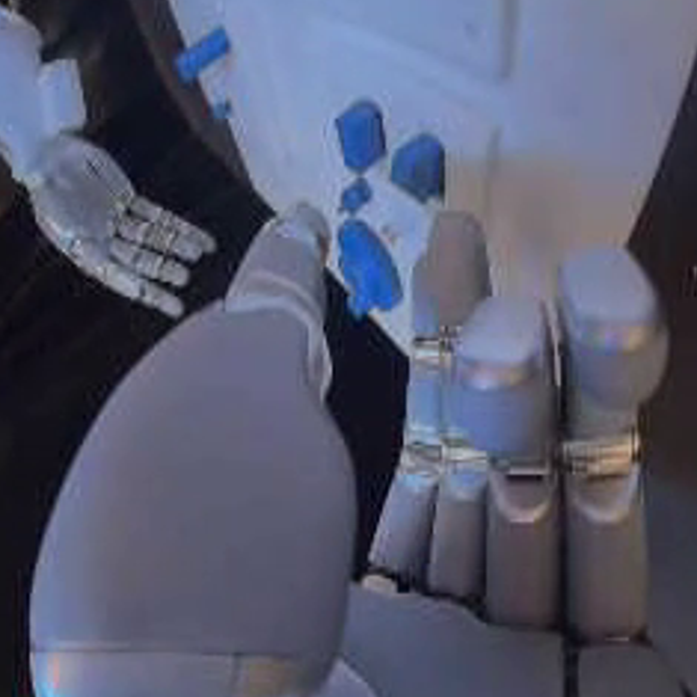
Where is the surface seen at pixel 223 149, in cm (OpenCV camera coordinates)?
(-14.5, -18.6, 43.7)

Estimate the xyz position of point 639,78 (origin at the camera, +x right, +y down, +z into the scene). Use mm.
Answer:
(75, -56, 79)

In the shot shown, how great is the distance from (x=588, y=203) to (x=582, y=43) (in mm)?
42

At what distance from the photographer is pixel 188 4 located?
0.266 m

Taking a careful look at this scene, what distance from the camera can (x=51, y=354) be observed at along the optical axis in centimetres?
75.2

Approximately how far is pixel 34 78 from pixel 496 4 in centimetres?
33.0

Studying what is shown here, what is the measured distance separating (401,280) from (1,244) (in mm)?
1038

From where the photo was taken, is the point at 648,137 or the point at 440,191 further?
the point at 440,191

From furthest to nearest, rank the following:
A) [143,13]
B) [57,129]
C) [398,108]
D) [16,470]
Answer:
[16,470]
[143,13]
[57,129]
[398,108]

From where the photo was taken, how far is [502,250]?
0.160 m

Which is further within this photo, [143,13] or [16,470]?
[16,470]

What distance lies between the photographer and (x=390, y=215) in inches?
8.66

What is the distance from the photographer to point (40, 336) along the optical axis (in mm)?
759

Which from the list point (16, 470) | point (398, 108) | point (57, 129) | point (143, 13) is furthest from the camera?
point (16, 470)

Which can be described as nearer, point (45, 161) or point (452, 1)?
point (452, 1)

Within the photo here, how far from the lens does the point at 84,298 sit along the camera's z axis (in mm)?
800

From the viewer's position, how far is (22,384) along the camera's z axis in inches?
28.66

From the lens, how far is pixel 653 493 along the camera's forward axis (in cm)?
15.9

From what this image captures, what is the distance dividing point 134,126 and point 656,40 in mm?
1080

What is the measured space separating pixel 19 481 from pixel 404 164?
92.2cm

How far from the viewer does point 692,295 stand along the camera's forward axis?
0.098 m

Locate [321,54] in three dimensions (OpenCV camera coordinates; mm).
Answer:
(-13, -117, 181)

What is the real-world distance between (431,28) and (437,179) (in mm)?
50
